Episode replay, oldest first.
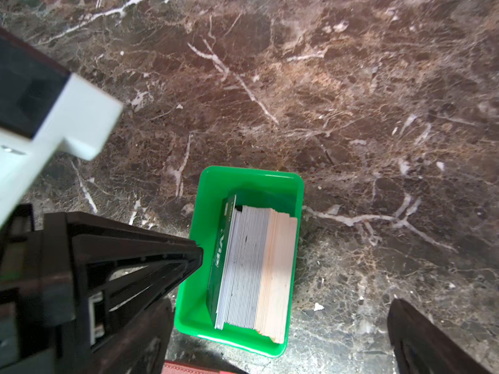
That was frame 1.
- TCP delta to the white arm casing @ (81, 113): 8.3 centimeters to the left, 7.3 centimeters up, 3.5 centimeters forward.
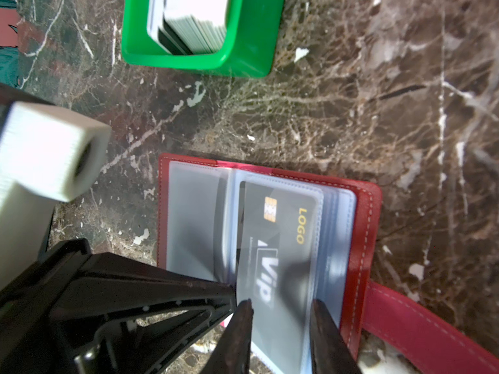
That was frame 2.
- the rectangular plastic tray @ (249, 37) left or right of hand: Left.
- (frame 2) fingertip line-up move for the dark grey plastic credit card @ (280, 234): 0.2 centimeters to the right, 2.2 centimeters up.
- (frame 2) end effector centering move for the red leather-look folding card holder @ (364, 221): 3.7 centimeters to the right, 3.4 centimeters up.
